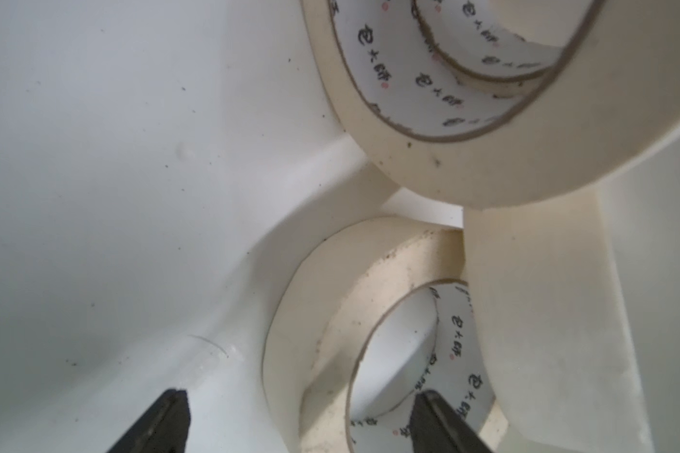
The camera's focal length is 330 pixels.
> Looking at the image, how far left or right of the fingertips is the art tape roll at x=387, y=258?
Right: 2.7 cm.
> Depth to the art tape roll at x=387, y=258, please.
10.8 cm.
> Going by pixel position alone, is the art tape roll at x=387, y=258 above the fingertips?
Yes.
